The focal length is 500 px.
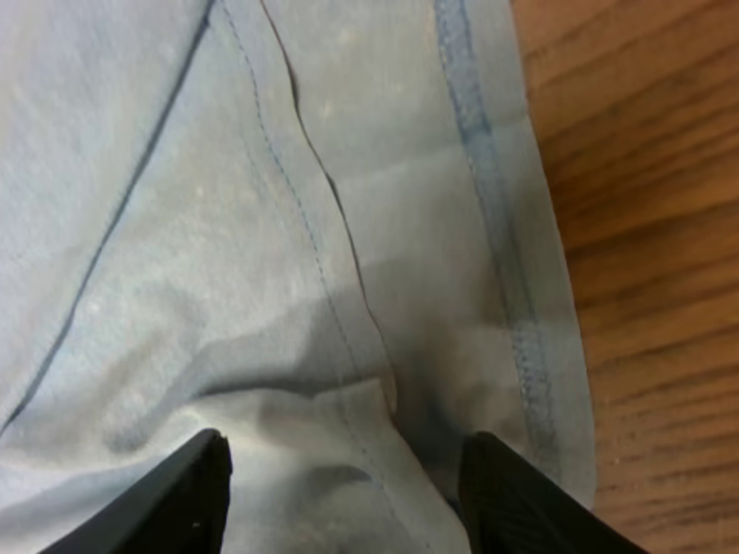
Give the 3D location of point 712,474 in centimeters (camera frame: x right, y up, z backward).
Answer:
(8.0, -4.6, -12.0)

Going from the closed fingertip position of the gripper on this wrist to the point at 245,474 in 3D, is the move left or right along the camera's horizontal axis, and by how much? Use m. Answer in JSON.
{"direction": "left", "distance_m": 0.032}

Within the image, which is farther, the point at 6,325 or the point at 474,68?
the point at 6,325

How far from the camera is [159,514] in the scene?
0.207 feet

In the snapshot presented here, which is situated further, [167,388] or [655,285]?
[167,388]

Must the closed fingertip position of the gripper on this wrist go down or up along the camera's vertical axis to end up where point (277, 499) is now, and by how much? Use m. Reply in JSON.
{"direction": "down", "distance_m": 0.032}

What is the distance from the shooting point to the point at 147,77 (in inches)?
4.90

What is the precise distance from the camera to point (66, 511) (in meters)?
0.17

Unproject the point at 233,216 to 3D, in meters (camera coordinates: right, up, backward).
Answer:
(-0.035, 0.016, -0.127)

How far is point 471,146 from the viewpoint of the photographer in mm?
113

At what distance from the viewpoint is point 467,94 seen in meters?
0.11

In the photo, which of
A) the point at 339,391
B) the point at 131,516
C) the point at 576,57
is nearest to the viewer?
the point at 131,516

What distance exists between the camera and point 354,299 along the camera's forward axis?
126 millimetres

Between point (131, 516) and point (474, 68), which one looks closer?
point (131, 516)

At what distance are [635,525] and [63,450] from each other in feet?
0.56

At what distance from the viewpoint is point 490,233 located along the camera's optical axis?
117 millimetres

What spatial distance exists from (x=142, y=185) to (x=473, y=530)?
0.11 meters

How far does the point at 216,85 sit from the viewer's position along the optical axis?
0.398 feet

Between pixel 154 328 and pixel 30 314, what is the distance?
0.147 feet

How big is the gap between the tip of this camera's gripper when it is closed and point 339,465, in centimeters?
4.7

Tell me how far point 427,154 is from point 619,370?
0.07 m

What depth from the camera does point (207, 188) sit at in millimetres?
127

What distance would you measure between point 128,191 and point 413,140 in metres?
0.08

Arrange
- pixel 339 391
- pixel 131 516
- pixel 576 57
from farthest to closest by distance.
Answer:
pixel 339 391 → pixel 576 57 → pixel 131 516

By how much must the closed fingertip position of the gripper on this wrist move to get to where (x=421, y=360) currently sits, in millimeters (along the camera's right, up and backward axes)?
(18, 13, -33)

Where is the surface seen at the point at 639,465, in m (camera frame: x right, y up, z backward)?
(0.065, -0.045, -0.123)
